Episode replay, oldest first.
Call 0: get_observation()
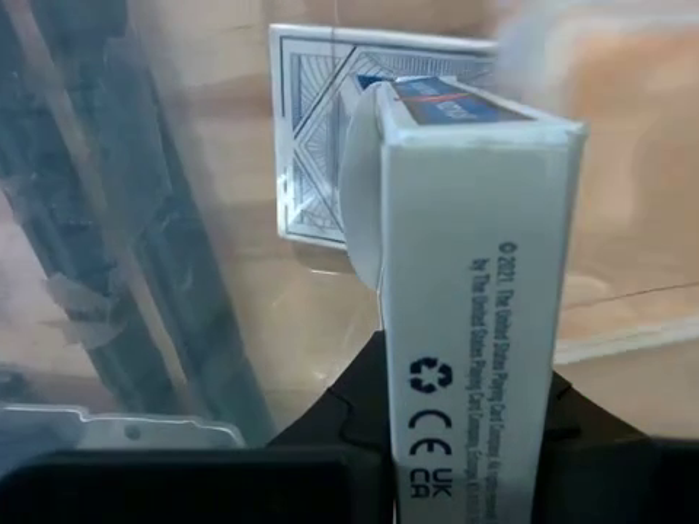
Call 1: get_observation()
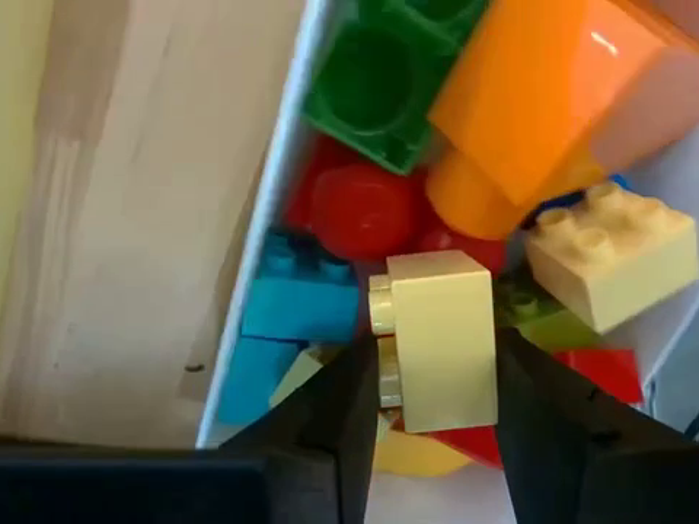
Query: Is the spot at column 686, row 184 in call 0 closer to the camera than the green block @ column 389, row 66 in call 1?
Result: Nope.
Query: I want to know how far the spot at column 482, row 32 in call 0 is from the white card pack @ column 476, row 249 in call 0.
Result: 110mm.
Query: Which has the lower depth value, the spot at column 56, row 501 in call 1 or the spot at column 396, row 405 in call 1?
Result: The spot at column 56, row 501 in call 1.
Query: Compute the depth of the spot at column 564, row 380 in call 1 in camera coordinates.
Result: 75mm.
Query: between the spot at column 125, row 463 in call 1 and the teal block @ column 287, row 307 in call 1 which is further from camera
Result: The teal block @ column 287, row 307 in call 1.
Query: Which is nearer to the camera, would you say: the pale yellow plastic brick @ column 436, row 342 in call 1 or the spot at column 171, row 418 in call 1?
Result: The pale yellow plastic brick @ column 436, row 342 in call 1.
